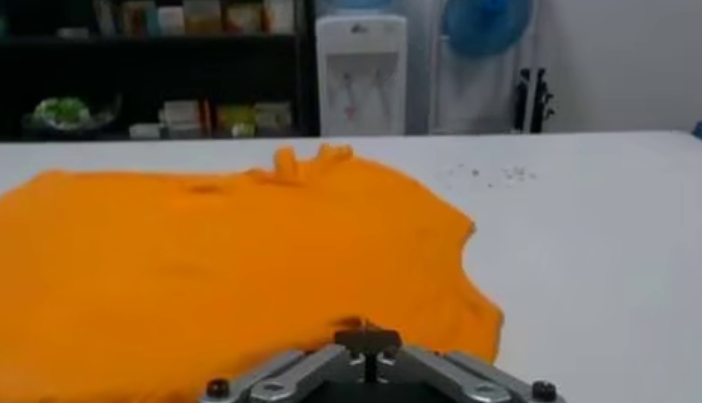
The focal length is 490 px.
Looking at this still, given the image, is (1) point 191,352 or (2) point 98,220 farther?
(2) point 98,220

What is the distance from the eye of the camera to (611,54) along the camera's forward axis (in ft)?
6.452

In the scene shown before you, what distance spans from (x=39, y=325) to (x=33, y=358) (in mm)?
42

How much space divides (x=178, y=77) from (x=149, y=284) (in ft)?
6.077

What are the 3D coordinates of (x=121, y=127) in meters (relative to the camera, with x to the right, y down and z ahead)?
(-0.983, -0.316, 2.084)

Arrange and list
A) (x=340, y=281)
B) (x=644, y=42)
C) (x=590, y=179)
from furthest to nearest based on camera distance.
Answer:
(x=644, y=42), (x=590, y=179), (x=340, y=281)

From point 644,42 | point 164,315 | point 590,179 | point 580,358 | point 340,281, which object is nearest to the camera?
point 580,358

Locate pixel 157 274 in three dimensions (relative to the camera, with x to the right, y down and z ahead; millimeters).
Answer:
(-169, 64, 423)

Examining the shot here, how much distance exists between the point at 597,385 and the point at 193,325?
0.274 meters

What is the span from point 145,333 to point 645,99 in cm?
221.0

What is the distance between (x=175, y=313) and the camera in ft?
1.212

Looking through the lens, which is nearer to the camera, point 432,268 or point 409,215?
point 432,268

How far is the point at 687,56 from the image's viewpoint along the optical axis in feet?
6.409

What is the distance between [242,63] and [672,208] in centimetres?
180.0

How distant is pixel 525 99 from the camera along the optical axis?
74.32 inches

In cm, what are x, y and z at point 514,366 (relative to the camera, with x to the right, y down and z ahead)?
(10.7, 10.8, 31.9)

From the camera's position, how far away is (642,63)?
6.472 feet

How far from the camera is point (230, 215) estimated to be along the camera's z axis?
524 mm

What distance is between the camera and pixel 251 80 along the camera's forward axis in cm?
205.8

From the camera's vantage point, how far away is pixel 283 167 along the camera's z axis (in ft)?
2.038

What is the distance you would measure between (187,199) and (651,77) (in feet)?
6.713

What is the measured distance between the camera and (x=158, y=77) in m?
2.073
